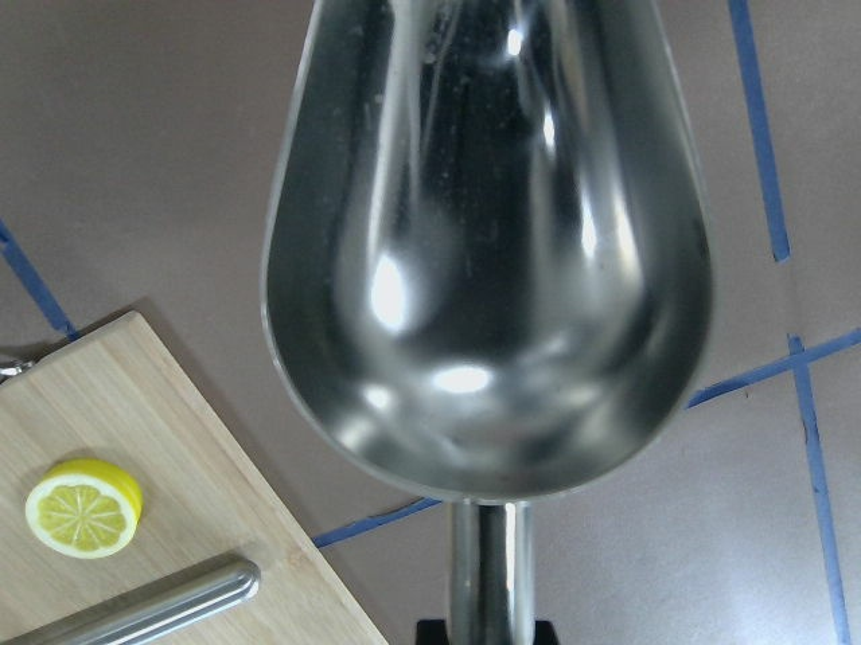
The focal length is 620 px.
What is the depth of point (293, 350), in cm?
14.1
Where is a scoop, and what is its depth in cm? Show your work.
Pixel: (489, 274)
Edges: (265, 322), (708, 322)
Apparent size = 708 - 265 = 443 px
Real size ~ 10.2 cm
Depth = focal length * real size / apparent size = 620 * 10.2 / 443 = 14.3 cm
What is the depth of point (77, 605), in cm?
39.2
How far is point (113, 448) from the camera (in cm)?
35.5
